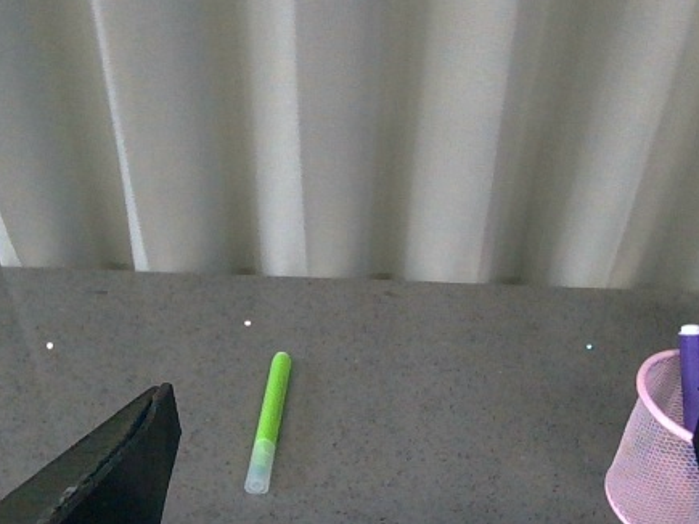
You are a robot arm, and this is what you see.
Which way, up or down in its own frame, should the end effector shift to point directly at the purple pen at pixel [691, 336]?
down
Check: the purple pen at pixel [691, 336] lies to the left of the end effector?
No.
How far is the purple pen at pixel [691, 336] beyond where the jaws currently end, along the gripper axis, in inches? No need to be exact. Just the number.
10
